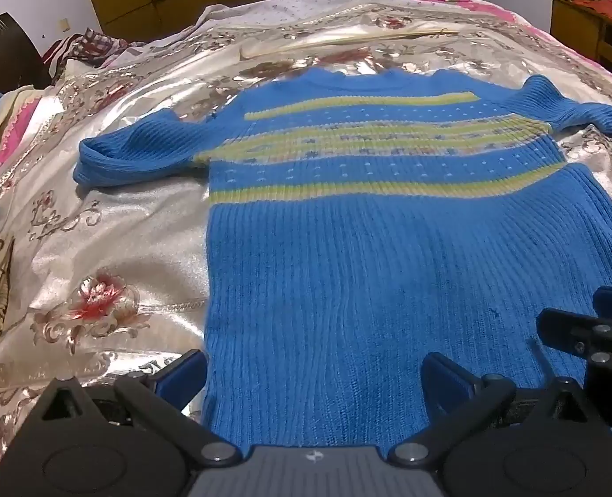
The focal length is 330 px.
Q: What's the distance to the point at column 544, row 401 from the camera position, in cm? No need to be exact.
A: 6 cm
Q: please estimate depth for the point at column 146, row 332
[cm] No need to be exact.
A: 19 cm
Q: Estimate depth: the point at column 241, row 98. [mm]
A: 381 mm
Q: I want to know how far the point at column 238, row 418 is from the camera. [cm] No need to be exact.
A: 15 cm
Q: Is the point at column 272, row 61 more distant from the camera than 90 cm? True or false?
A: false
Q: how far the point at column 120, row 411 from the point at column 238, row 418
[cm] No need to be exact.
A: 9 cm
